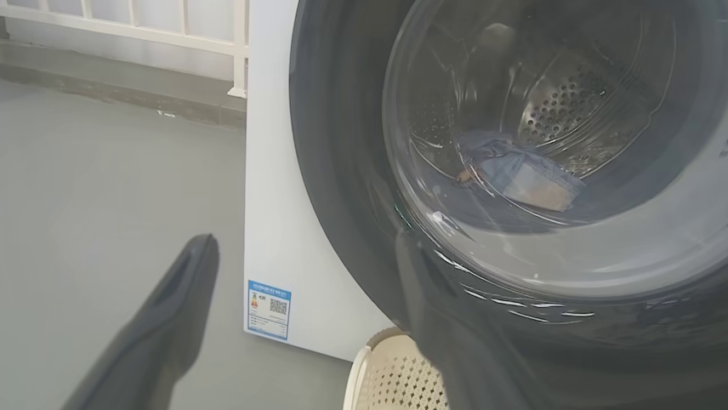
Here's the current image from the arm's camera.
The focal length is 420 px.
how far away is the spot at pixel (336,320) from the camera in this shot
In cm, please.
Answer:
57.2 cm.
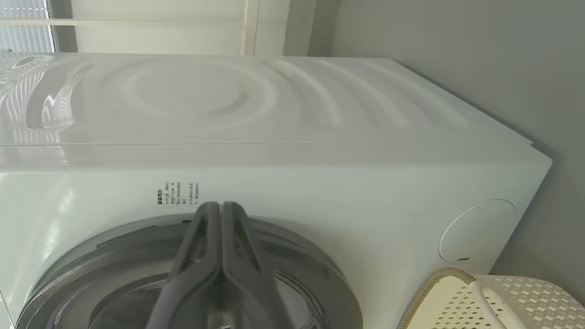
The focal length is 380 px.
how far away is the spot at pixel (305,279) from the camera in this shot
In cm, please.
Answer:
44.7 cm.
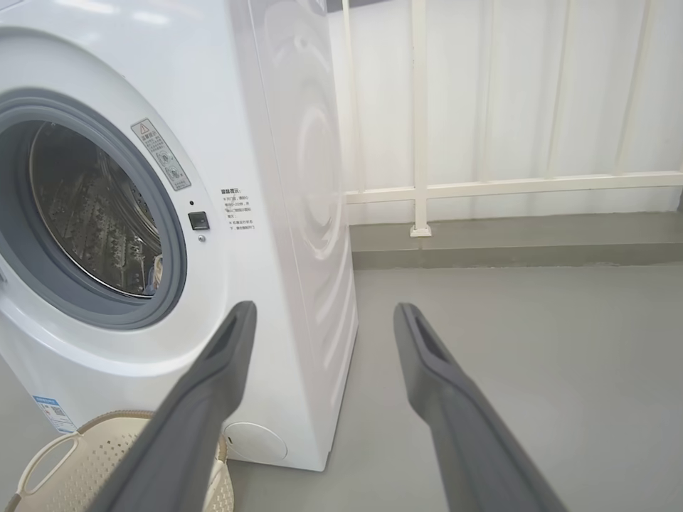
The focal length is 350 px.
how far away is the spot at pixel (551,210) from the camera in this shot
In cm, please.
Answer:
111.4 cm.
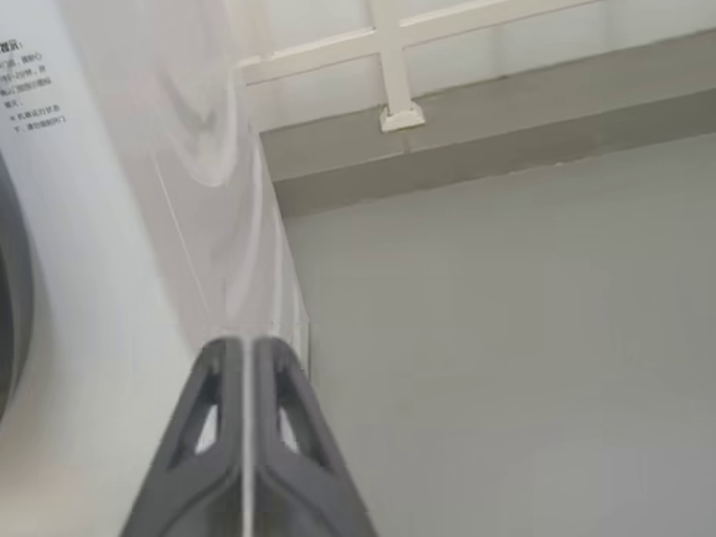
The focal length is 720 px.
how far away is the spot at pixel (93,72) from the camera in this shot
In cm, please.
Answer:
32.6 cm.
